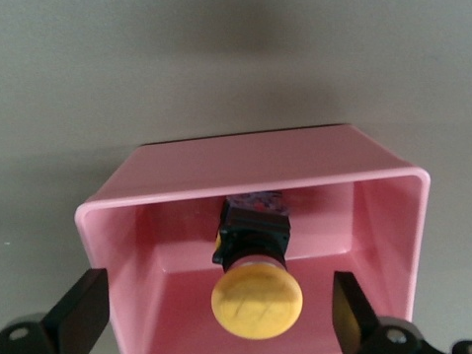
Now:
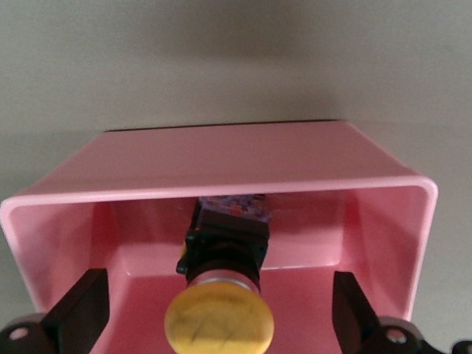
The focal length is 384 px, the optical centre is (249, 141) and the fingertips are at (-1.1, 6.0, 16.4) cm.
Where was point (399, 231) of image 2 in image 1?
[400, 218]
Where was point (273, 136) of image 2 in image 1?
[287, 141]
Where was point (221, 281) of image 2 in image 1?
[256, 264]
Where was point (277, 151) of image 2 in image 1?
[294, 153]
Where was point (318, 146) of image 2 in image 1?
[328, 147]
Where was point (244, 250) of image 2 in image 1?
[271, 240]
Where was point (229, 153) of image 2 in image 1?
[253, 157]
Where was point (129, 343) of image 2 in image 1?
[172, 329]
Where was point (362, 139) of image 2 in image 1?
[364, 139]
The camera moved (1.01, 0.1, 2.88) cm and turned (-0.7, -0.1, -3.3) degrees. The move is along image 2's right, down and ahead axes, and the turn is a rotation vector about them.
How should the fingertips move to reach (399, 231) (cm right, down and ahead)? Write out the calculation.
Match in image 1: (400, 218)
Lens distortion: small
Without the rotation = (400, 218) rotated by (0.7, 0.1, 3.3) degrees = (396, 222)
Parallax in y = 222 - 231 = -9 px, too small to triangulate
Depth: about 15.0 cm
Right of the camera = (x - centre x) * depth / focal length = (399 - 249) * 15.0 / 384 = 5.9 cm
Down from the camera = (y - centre y) * depth / focal length = (231 - 141) * 15.0 / 384 = 3.5 cm
From the fingertips = (right, down, depth) - fingertips = (5.9, 3.5, 15.0) - (-1.1, 6.0, 16.4) = (7.0, -2.5, -1.4) cm
Between the fingers? no
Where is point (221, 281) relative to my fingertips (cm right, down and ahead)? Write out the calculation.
Match in image 1: (256, 264)
Lens distortion: small
Without the rotation = (256, 264) rotated by (0.7, 0.1, 3.3) degrees = (250, 259)
Parallax in x = 250 - 221 = 29 px
Pixels from centre = 250 - 249 = 1 px
Depth = (focal length * move right - pixels from centre * move ahead) / parallax = (384 * 1.01 - 1 * 2.88) / 29 = (387.84 - 2.88) / 29 = 384.96 / 29 = 13.3 cm
Right of the camera = (x - centre x) * depth / focal length = (221 - 249) * 13.3 / 384 = -1.0 cm
Down from the camera = (y - centre y) * depth / focal length = (281 - 141) * 13.3 / 384 = 4.8 cm
From the fingertips = (right, down, depth) - fingertips = (-1.0, 4.8, 13.3) - (-1.1, 6.0, 16.4) = (0.1, -1.2, -3.1) cm
Between the fingers? maybe
